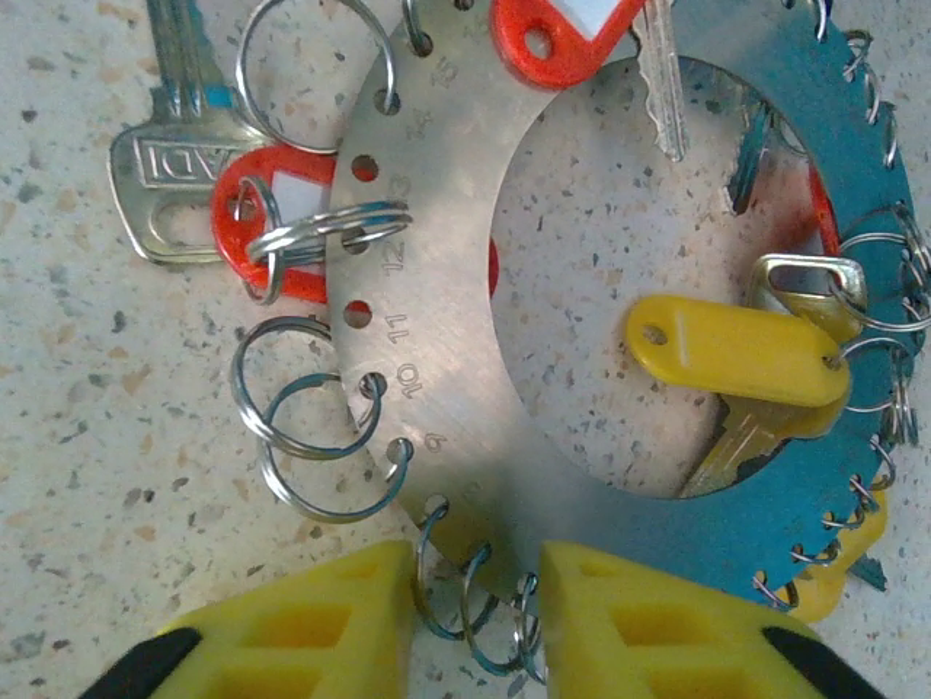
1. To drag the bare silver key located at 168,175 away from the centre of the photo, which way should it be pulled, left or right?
Left
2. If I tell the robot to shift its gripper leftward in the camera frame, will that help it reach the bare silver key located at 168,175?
Yes
